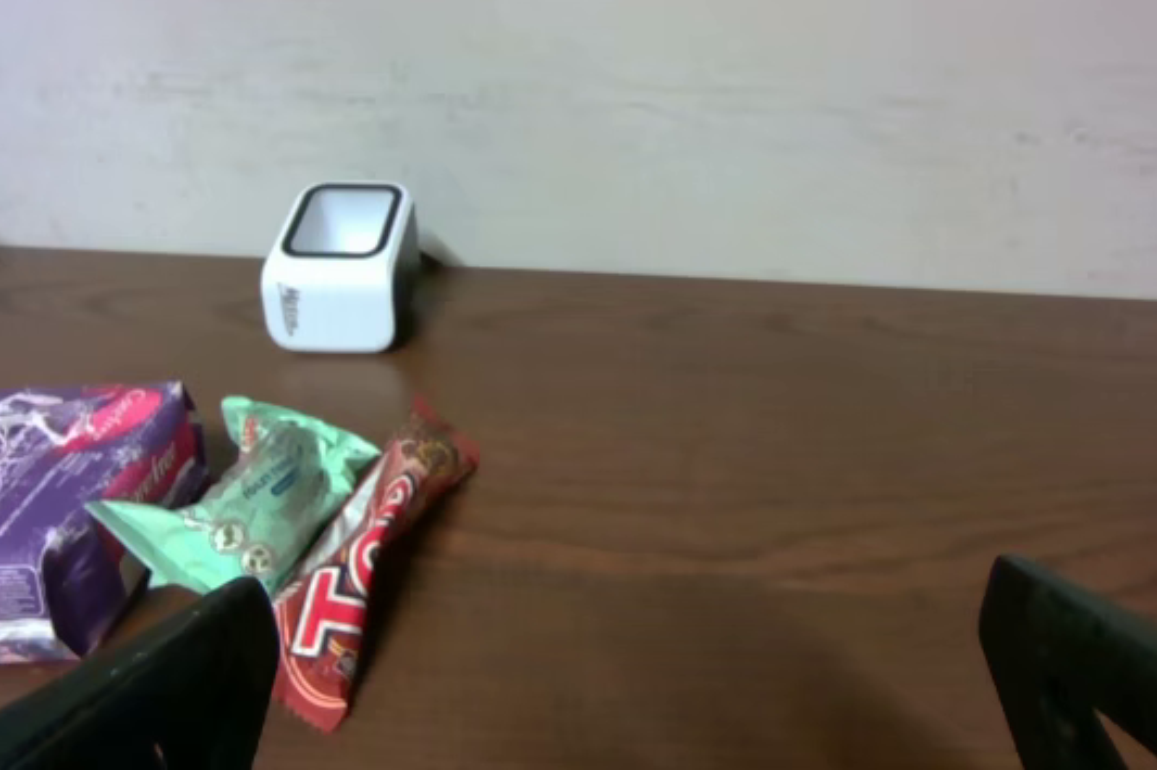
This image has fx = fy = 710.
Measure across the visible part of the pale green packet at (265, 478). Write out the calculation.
True size ~ 10.7 cm
Edge pixels: (152, 572), (329, 426)
Size in pixels = sqrt((329 - 152)**2 + (572 - 426)**2) = 229 px
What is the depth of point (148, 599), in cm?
30.1
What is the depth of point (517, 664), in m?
0.278
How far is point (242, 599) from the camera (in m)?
0.088
